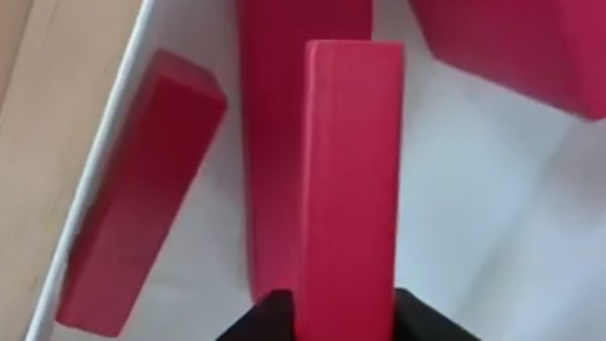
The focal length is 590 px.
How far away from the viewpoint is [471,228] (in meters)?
0.190

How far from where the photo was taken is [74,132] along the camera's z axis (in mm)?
151

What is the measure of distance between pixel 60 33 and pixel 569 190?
0.160 meters

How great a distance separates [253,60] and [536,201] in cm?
10.8

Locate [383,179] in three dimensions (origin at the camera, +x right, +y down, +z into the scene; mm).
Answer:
(11, 1, 81)

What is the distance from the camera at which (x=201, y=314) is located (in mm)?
175

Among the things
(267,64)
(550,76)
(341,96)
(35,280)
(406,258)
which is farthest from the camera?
(406,258)

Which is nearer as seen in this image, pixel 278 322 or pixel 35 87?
pixel 278 322

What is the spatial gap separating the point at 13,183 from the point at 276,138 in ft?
0.232

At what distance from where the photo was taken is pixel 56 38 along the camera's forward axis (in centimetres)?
14.2

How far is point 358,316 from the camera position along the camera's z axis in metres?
0.080

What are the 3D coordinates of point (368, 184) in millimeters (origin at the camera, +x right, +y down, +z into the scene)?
(9, 2, 81)

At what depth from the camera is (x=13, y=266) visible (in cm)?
16.0

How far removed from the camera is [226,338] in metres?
0.081

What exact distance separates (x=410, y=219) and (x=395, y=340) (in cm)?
9.4

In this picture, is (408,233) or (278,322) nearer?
(278,322)

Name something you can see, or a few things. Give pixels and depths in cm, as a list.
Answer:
- long red rectangular block (348, 231): 8.1 cm

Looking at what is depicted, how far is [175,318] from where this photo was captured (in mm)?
174
